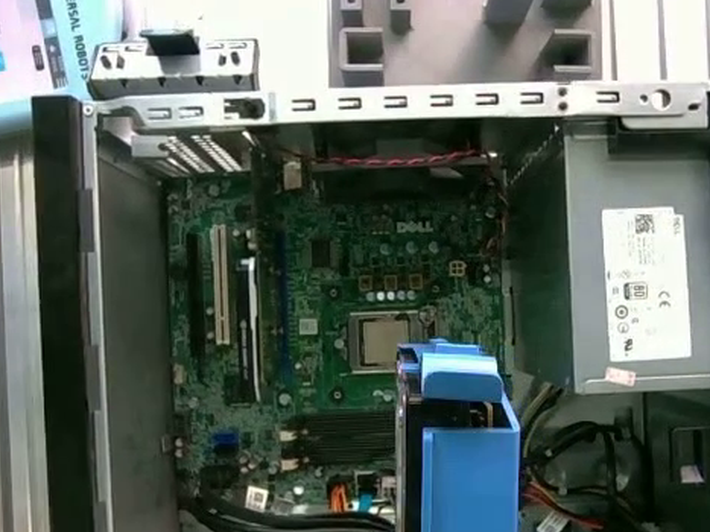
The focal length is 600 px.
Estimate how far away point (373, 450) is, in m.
0.437
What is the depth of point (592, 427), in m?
0.454
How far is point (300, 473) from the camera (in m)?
0.436
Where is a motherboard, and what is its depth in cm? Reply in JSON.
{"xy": [306, 269], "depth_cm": 44.1}
